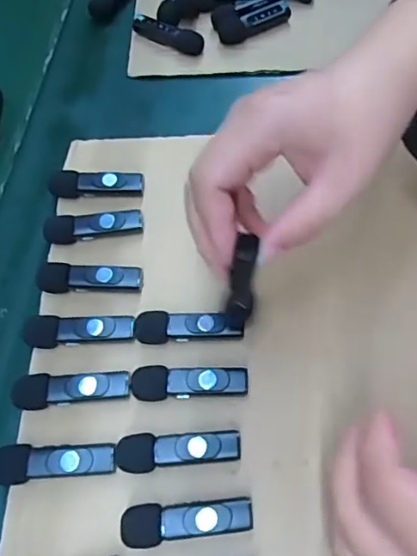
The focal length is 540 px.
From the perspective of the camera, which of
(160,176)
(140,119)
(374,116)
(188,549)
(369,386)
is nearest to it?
(374,116)

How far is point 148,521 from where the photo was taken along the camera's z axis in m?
0.28

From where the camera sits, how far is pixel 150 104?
0.42 meters

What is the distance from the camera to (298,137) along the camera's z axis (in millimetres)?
232

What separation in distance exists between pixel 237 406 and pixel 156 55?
29.4cm

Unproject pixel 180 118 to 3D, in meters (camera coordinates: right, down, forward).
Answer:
(-0.022, -0.128, 0.414)

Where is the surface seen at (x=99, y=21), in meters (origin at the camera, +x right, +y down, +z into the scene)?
(-0.095, -0.224, 0.451)

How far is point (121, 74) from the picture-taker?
432 mm

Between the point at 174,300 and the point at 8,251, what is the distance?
0.410 feet

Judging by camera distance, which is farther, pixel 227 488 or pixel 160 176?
pixel 160 176

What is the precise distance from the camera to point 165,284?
34.4 centimetres

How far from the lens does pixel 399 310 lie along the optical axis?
0.33 m

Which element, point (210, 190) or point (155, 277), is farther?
point (155, 277)

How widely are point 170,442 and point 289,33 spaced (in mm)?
349

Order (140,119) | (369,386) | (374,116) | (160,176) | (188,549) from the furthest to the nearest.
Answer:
(140,119)
(160,176)
(369,386)
(188,549)
(374,116)

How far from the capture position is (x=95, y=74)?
0.43m

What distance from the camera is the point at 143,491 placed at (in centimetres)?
29.2

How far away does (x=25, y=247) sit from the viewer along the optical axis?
0.37 m

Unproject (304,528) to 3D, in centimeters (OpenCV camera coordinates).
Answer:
(5.0, 12.8, 28.9)

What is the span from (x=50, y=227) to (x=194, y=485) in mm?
185

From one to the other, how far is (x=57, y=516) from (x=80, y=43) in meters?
0.36

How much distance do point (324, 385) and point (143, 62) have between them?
29.6cm

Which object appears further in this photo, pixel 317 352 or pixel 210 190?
pixel 317 352
